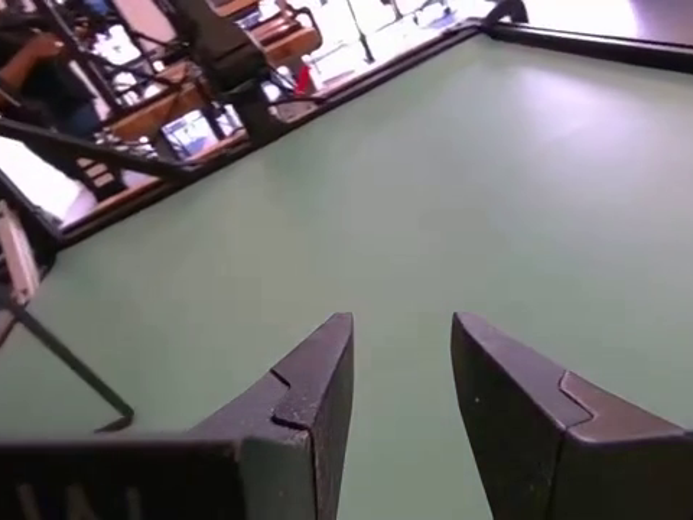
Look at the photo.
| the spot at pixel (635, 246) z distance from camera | 258 mm |
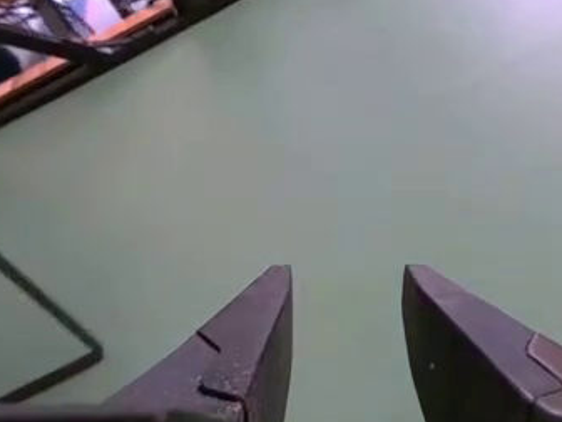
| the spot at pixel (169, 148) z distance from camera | 603 mm |
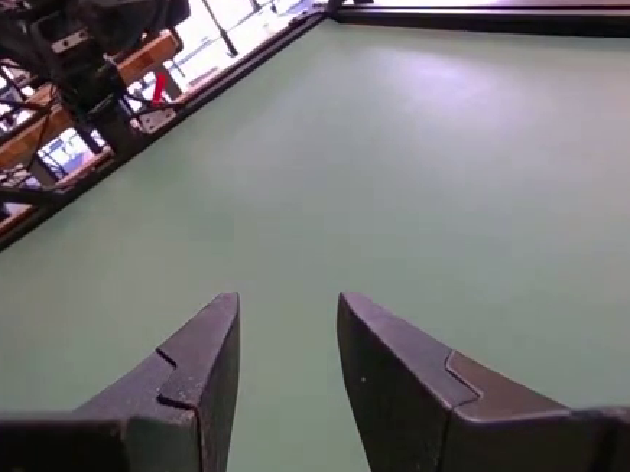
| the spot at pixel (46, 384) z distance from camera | 344 mm |
